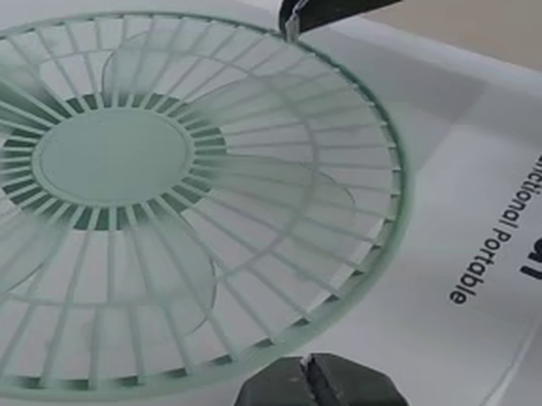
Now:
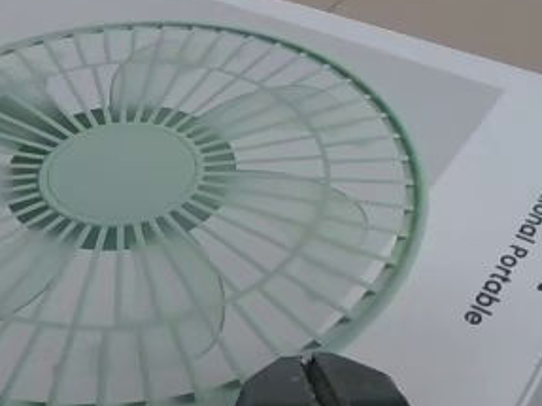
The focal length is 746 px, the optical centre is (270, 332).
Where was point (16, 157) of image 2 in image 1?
[8, 141]
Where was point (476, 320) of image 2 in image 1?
[461, 299]
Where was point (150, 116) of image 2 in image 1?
[141, 101]
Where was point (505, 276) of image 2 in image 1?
[488, 258]
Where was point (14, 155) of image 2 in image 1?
[7, 139]
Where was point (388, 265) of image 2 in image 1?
[375, 246]
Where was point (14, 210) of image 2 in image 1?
[7, 192]
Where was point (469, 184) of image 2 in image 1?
[449, 171]
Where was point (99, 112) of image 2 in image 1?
[91, 97]
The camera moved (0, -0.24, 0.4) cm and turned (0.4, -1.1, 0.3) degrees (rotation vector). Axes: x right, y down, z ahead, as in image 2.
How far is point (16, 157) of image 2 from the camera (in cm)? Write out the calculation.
Match in image 1: (8, 141)
Lens distortion: small
Without the rotation = (8, 141) rotated by (-0.4, 1.1, -0.3) degrees = (23, 149)
Shift in y = 149 - 157 = -8 px, too small to triangulate
Depth ≈ 14.4 cm
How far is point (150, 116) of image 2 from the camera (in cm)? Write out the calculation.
Match in image 1: (141, 101)
Lens distortion: small
Without the rotation = (141, 101) rotated by (-0.4, 1.1, -0.3) degrees = (155, 108)
Shift in y = 108 - 116 = -8 px, too small to triangulate
Depth ≈ 15.1 cm
